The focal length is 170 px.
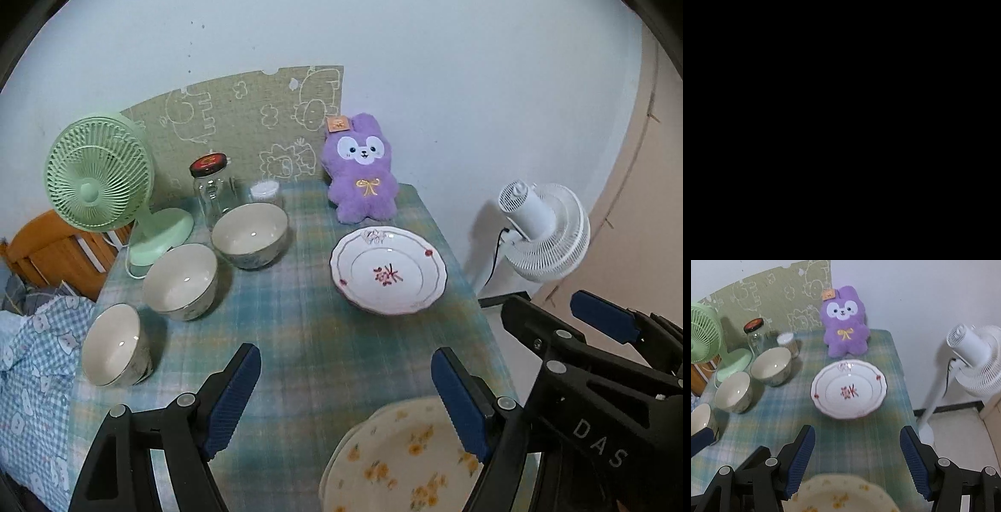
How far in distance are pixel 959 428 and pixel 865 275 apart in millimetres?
1145

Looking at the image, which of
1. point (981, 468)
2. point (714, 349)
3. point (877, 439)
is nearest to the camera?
point (877, 439)

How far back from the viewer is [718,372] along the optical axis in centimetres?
50.8

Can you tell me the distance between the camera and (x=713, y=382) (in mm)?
507

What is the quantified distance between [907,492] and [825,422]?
0.734 ft

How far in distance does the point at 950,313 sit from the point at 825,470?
26.38 inches

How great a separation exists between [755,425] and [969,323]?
2.800ft

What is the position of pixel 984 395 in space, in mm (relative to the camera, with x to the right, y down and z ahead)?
(477, 34, 437)

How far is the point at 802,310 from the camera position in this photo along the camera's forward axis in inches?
21.18

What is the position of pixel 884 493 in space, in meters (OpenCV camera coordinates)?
(0.057, 0.170, 0.223)

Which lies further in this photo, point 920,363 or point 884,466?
point 920,363

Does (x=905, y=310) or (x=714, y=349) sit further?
(x=905, y=310)

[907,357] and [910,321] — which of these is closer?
[910,321]

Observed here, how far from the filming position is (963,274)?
0.392 metres

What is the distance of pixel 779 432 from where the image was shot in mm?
358

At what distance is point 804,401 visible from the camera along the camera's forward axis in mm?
408

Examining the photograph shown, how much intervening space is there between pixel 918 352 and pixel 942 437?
68.0 centimetres

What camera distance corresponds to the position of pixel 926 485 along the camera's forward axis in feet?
0.209

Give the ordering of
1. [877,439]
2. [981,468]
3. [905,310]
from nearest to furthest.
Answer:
[877,439] → [905,310] → [981,468]

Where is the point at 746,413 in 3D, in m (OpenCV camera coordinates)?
(-0.273, 0.073, 0.402)

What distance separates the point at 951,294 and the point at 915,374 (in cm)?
42.8

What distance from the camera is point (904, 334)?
2.014 feet

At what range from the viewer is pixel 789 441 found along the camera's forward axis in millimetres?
341
